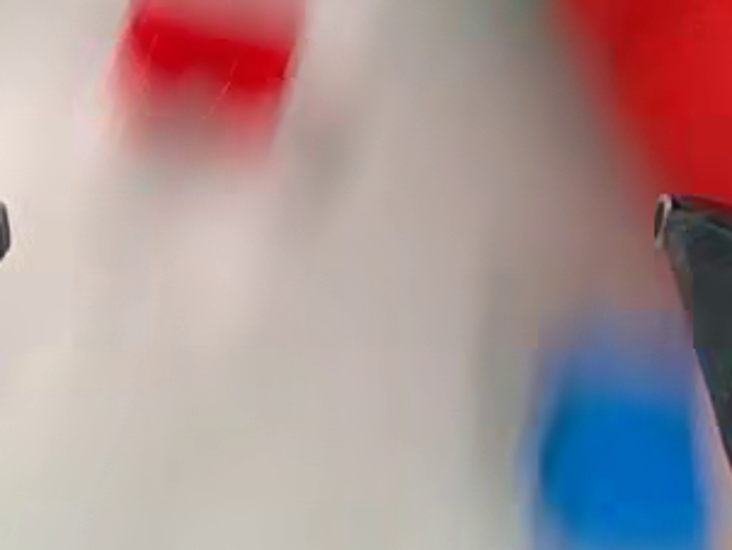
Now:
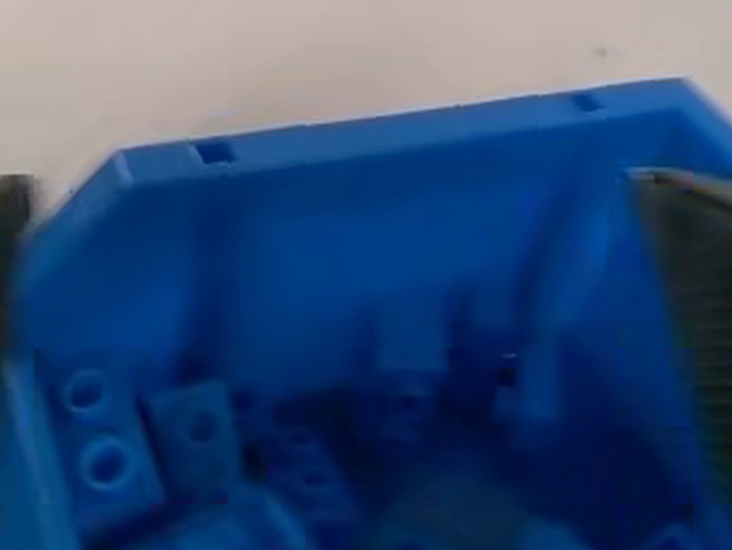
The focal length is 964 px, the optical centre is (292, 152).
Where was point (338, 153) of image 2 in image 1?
out of view
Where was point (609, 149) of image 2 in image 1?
out of view
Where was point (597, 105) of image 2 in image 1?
out of view
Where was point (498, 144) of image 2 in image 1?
out of view
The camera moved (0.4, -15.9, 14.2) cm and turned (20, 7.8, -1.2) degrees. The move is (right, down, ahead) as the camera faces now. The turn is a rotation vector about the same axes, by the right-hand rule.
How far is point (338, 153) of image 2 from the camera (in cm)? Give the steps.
In image 1: out of view, so can't triangulate
Estimated depth ~ 19.5 cm
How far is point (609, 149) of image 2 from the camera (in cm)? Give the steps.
In image 1: out of view, so can't triangulate
Estimated depth ~ 22.6 cm
